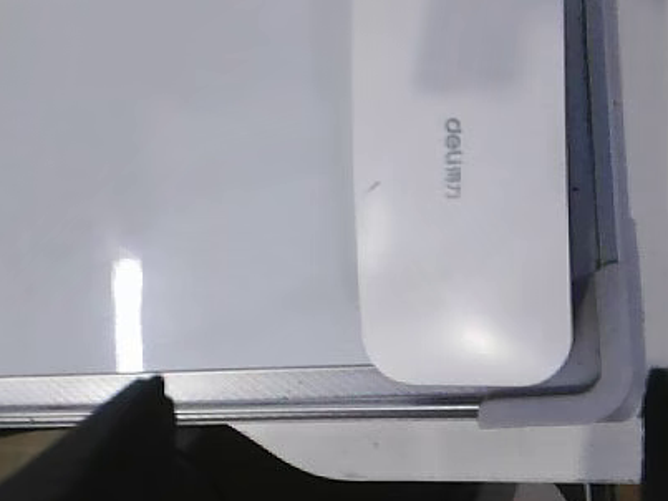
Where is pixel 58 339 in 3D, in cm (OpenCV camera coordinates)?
(-9.9, 3.2, 30.8)

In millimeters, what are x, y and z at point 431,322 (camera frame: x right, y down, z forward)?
(28, 21, 229)

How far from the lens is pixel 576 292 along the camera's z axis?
0.785 feet

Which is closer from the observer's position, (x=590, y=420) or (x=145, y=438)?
(x=145, y=438)

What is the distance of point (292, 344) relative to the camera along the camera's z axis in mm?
278

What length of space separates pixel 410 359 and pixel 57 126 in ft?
0.54

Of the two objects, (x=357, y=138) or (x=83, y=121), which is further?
(x=83, y=121)

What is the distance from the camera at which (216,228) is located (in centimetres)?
28.9

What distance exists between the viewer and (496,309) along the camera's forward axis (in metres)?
0.22

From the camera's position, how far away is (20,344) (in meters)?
0.31

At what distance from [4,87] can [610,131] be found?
0.22 m

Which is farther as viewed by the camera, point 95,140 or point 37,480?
point 95,140

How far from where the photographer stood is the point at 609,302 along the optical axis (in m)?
0.23

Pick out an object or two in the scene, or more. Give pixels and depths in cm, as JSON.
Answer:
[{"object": "white rounded plastic eraser", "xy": [461, 153], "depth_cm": 22.4}]

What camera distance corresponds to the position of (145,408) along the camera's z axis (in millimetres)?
110

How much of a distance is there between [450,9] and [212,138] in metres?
0.10

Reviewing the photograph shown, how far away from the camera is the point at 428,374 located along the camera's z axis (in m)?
0.23

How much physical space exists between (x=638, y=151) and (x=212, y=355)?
0.16m
